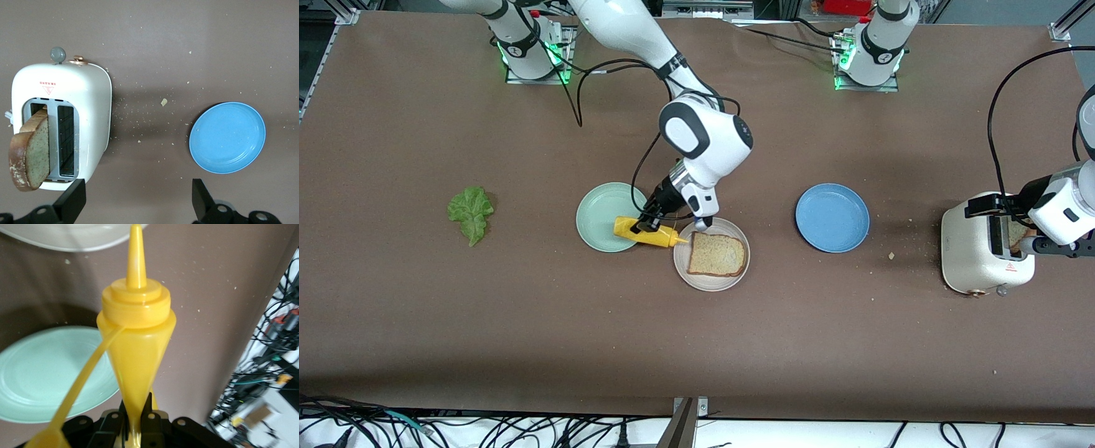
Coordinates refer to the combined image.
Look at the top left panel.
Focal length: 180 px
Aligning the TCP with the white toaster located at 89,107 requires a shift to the left.
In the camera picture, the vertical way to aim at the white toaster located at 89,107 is up.
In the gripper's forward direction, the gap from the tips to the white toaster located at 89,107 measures one hundred twenty-eight millimetres.
